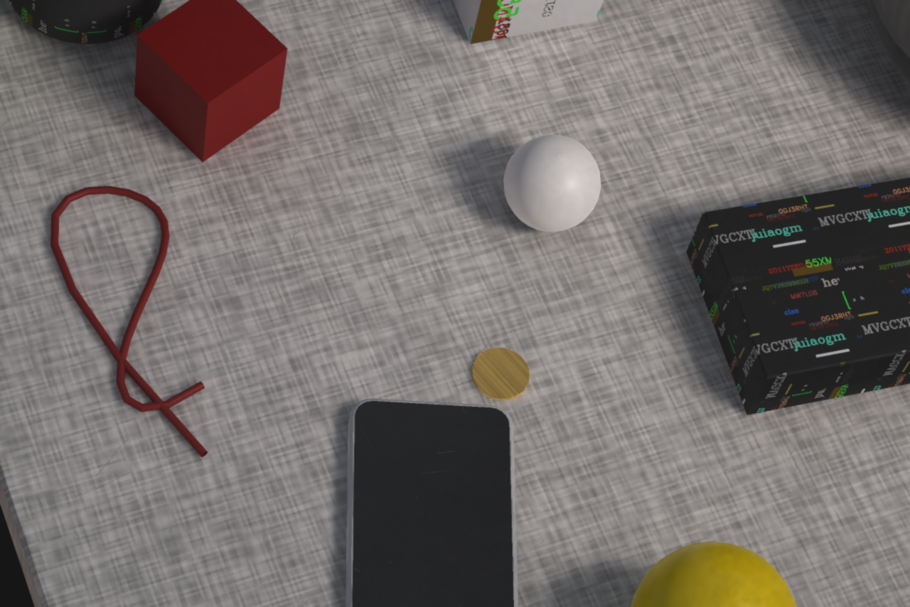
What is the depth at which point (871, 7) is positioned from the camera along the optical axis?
109.3 centimetres

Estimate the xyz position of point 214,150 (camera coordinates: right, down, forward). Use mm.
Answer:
(-107, -68, 1058)

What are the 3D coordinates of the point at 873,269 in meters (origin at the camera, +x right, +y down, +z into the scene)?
(0.182, -0.015, 1.038)

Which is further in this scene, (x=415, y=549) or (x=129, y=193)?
(x=129, y=193)

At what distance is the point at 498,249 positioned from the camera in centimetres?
105.7

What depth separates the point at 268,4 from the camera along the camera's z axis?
1107 millimetres

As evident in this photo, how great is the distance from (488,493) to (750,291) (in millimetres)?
145

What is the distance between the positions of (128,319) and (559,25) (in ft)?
0.841

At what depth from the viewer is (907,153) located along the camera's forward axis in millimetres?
1116

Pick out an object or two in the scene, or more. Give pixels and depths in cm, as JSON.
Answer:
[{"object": "block", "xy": [209, 73], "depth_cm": 102.6}]

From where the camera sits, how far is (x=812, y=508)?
1014 millimetres

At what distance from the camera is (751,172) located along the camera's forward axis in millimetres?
1097

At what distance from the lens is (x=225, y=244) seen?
1.039m

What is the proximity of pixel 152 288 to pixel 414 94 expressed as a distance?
0.160 meters

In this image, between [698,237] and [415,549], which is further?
[698,237]

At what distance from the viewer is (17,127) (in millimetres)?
1054

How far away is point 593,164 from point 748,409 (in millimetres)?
126
